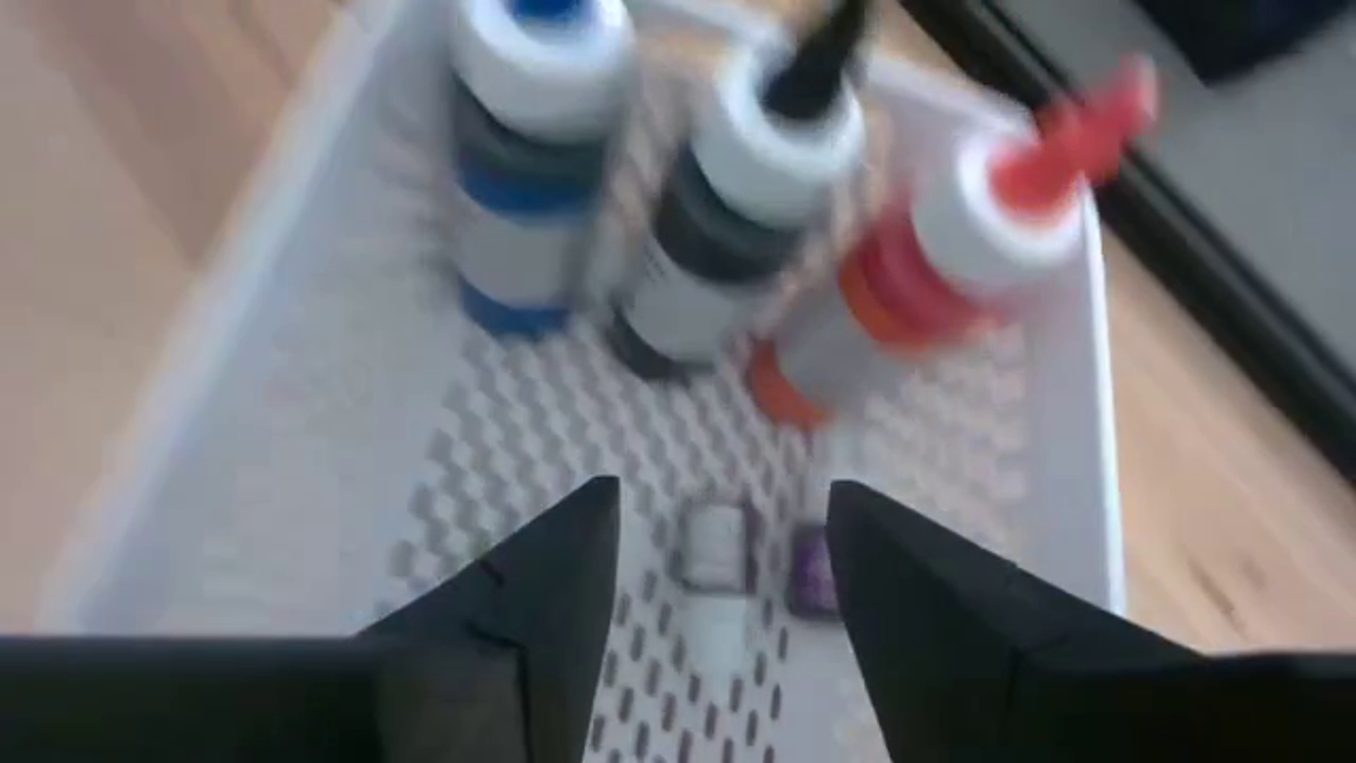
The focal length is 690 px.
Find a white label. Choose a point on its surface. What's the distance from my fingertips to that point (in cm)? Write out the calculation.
Where the fingertips would meet: at (739, 503), depth ≈ 10.9 cm
White label: at (685, 310), depth ≈ 15.7 cm
Forward = object depth - fingertip depth = 15.7 - 10.9 = 4.8 cm
Right of the fingertips ≈ -0.8 cm
Down from the fingertips ≈ -3.6 cm
Straight-line distance = √(forward² + right² + down²) = √(4.8² + (-0.8)² + (-3.6)²) = 6.1 cm
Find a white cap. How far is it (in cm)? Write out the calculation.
Pixel: (547, 73)
Edge pixels: (456, 69), (634, 69)
Size in pixels = 634 - 456 = 178 px
True size ≈ 2.9 cm
Distance from the camera = focal length × true size / size in pixels = 690 × 2.9 / 178 = 11.2 cm
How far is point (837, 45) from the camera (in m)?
0.103
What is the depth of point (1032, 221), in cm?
12.1
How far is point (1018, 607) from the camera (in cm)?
6.5
